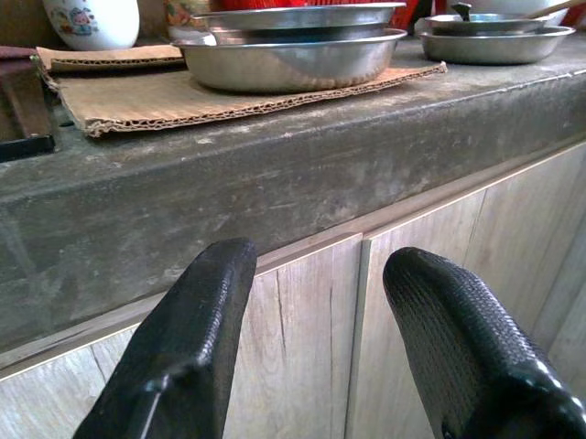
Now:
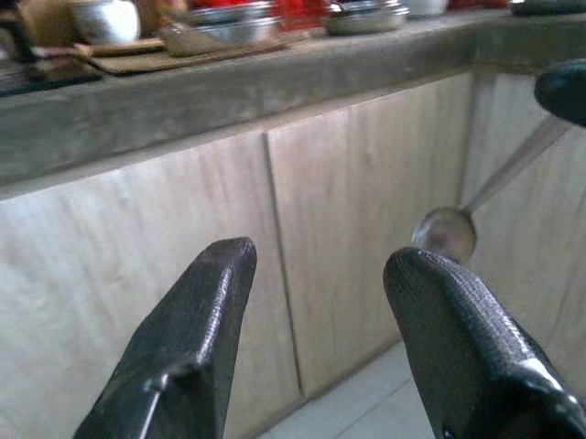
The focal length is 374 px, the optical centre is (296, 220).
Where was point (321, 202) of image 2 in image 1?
hidden
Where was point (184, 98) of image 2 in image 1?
[234, 195]
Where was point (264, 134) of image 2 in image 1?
[360, 242]
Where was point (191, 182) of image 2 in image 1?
hidden
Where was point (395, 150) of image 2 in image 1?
[517, 239]
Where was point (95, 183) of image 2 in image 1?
[21, 386]
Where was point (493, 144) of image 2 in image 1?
out of view
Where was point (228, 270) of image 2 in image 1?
on the gripper
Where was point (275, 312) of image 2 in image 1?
out of view
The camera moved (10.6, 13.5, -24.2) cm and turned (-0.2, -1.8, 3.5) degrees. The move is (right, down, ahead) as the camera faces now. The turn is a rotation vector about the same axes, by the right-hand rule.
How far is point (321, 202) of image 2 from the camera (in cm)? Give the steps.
In image 1: hidden, so can't triangulate
Estimated depth ≈ 64.6 cm
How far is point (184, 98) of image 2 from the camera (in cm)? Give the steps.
In image 1: (234, 195)
Lens distortion: small
Corrected for the turn = (234, 195) rotated by (0.2, 1.8, -3.5) degrees = (245, 197)
Shift in y = 197 − 98 = 99 px
Pixels from centre = 197 − 220 = -23 px
Depth = (focal length × move down − pixels from centre × move ahead) ÷ shift = (374 × 13.5 − (-23) × (-24.2)) ÷ 99 = (5049 − 556.6) ÷ 99 = 4492.4 ÷ 99 = 45.4 cm
